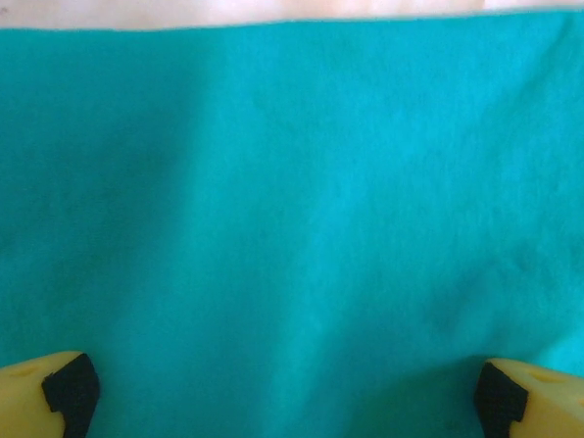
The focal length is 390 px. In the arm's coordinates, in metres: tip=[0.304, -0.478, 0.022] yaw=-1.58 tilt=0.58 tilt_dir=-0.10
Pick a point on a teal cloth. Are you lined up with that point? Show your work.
Teal cloth: at (286, 226)
Spot straight below the gripper: (284, 375)
Error right in the picture ≈ 0.001 m
Error up in the picture ≈ 0.037 m
Picture right, in the arm's axes = (cos(yaw), sin(yaw)) = (cos(-1.58), sin(-1.58)) = (-0.009, -1.000)
Picture up, in the arm's axes = (-sin(yaw), cos(yaw)) = (1.000, -0.009)
Move = error right × picture right + error up × picture up = 0.001 × (-0.009, -1.000) + 0.037 × (1.000, -0.009) = (0.037, -0.001) m
New position = tip + move = (0.304, -0.478) + (0.037, -0.001) = (0.341, -0.479) m
Distance to move = √(0.037² + (-0.001)²) = 0.037 m
Lined up (within 0.02 m)? 0.037 ≥ 0.02, so no
